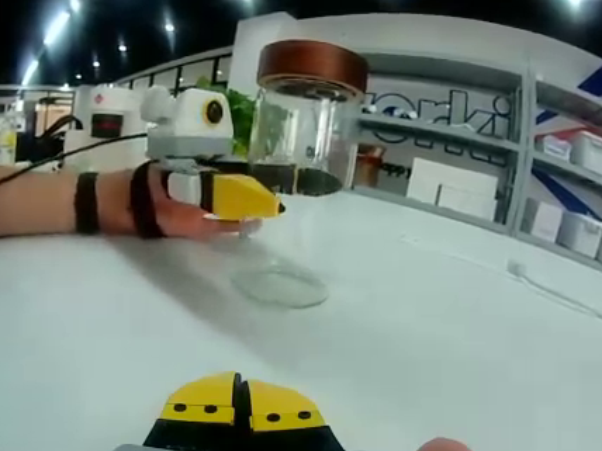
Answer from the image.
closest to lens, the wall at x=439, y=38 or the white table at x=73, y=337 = The white table
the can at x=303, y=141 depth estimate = 0.18 m
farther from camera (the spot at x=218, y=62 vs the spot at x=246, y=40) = The spot at x=218, y=62
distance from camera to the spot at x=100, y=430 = 0.07 m
